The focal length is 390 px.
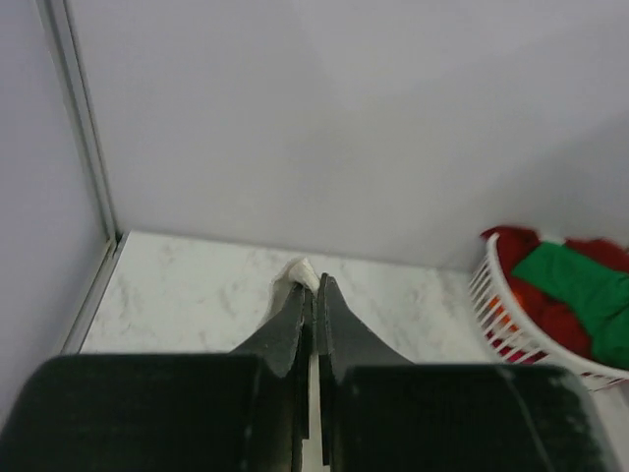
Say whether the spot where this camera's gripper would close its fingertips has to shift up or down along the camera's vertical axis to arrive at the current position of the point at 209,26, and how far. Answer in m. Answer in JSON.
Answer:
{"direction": "up", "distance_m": 0.320}

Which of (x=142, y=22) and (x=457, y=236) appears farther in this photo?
(x=457, y=236)

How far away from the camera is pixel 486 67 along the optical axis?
598 millimetres

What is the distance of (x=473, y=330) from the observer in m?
0.858

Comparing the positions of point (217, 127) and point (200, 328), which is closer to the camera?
point (217, 127)

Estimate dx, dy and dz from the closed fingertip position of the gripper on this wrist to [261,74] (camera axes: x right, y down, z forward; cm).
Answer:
(-8.9, -27.3, 44.8)

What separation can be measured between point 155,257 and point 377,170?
0.489 m

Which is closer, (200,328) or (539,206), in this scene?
(200,328)

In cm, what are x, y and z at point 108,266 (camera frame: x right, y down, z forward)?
(-43.1, 5.9, 78.0)

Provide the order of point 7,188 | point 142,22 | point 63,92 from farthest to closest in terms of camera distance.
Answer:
point 63,92
point 142,22
point 7,188

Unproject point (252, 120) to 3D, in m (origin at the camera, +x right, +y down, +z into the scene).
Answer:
(-0.116, -0.200, 0.657)

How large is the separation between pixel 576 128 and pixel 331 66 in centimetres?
45.5

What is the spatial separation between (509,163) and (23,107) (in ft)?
2.589

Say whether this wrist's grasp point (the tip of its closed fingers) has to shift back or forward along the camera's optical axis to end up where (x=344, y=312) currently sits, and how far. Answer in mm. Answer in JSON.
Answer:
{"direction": "back", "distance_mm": 44}

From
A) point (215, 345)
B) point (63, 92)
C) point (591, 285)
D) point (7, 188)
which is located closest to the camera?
point (7, 188)

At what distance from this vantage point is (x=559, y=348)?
2.202 ft

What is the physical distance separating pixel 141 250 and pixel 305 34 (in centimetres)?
53.9

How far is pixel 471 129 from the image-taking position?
26.68 inches

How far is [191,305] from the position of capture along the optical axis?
0.748 metres

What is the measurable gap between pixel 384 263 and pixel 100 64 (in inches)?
27.14

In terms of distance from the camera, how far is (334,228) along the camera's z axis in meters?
0.857

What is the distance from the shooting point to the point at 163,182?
74.9 cm

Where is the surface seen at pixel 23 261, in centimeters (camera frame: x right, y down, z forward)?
(-42.8, 3.4, 54.9)

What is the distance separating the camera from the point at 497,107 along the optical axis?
648mm

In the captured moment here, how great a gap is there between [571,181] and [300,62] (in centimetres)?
59.0

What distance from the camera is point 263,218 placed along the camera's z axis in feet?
2.719

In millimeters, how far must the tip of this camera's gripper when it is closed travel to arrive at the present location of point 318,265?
741
